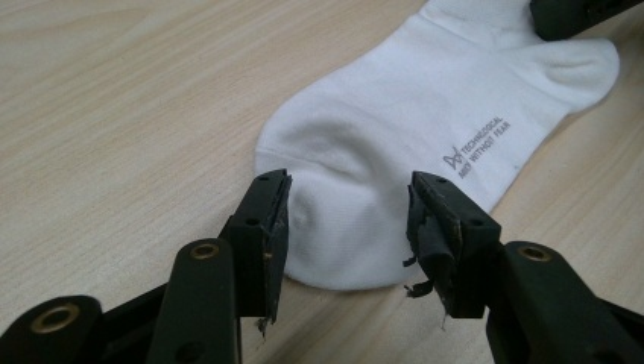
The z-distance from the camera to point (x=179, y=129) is 12.7 cm.
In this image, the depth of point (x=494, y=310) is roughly 6.9 cm.
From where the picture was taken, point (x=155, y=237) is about 10.8 cm away.
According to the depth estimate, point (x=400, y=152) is 10.7 cm from the camera.
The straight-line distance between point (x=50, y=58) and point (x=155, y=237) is 9.5 cm.
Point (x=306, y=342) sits 9.8 cm from the camera.
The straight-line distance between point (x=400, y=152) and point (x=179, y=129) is 8.3 cm.
